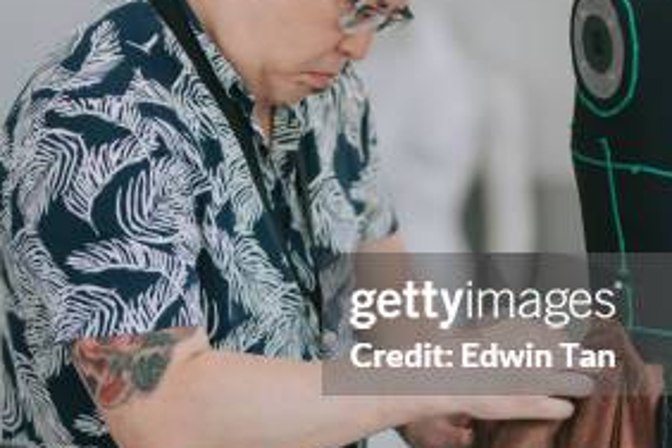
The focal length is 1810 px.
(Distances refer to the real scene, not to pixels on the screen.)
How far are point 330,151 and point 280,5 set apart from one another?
28cm

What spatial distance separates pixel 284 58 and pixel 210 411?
449 millimetres

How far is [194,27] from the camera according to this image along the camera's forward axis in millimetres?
2062

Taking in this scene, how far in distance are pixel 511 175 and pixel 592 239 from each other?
2.61m

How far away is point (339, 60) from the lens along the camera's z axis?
2102 millimetres

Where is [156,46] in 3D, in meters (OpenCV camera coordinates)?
(-0.20, -0.20, 2.03)

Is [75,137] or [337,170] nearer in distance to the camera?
[75,137]

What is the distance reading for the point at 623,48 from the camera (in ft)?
6.55

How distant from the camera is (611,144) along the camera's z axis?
6.66 feet

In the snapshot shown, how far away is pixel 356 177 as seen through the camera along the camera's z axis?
234 cm

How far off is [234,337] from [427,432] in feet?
0.86

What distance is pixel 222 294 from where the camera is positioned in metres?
2.02

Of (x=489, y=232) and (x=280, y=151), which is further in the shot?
(x=489, y=232)

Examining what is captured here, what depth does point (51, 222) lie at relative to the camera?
6.21ft

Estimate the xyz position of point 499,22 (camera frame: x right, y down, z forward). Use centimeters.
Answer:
(43, -53, 480)

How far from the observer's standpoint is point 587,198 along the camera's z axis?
2.08 metres

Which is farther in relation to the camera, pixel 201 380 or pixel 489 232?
pixel 489 232

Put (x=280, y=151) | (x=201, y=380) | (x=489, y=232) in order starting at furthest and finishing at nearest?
(x=489, y=232) > (x=280, y=151) > (x=201, y=380)

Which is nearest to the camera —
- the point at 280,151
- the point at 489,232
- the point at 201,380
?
the point at 201,380

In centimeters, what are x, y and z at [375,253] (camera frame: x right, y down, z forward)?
(5, 4, 235)

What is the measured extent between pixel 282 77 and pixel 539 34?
2767 mm

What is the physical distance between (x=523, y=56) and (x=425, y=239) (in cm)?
59

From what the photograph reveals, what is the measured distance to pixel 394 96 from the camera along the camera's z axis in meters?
4.62
